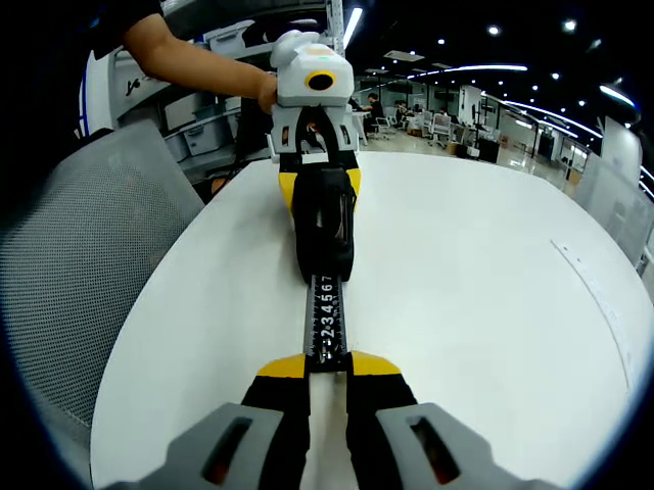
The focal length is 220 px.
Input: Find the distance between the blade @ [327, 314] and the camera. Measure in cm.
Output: 14.3 cm
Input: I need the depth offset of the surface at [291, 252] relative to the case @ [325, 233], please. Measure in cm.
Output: 6.2 cm
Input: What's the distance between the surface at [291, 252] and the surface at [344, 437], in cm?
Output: 17.4 cm
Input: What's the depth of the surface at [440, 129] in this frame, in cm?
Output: 389.1 cm
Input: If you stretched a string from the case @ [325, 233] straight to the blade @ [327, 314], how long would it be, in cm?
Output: 5.8 cm
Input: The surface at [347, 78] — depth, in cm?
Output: 16.0 cm
